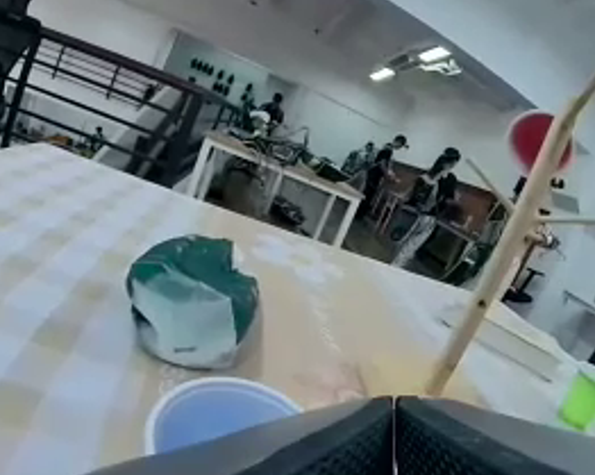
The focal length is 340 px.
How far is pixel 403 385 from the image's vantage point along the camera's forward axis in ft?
1.056

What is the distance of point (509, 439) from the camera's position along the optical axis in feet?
0.218

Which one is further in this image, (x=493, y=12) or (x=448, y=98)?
(x=448, y=98)

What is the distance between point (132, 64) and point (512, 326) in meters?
2.937

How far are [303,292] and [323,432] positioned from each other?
1.349 ft

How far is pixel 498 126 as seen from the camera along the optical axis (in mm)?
4347

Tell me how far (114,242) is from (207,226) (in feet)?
0.659

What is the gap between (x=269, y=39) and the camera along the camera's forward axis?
4.782m

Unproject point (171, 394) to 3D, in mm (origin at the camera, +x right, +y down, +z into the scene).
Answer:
(-56, 67, 144)

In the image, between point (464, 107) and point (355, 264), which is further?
point (464, 107)

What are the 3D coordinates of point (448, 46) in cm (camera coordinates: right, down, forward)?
(122.5, -167.4, 252.7)

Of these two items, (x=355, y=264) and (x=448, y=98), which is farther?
(x=448, y=98)

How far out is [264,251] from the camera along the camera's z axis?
1.962ft

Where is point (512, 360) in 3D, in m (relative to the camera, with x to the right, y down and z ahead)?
(0.357, 0.218, 0.493)

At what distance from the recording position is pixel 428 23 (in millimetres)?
2356

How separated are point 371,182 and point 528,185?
16.393 feet

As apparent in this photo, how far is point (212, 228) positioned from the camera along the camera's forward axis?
0.605 meters

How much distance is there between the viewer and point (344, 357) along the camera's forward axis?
363 mm

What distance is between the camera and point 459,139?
193.88 inches

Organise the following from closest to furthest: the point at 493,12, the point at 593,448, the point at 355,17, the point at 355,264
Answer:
the point at 593,448 < the point at 355,264 < the point at 493,12 < the point at 355,17

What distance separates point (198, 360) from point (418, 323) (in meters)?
0.384

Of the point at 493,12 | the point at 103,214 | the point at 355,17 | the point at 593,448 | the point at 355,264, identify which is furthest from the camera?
the point at 355,17

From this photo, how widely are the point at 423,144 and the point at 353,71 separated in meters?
1.624
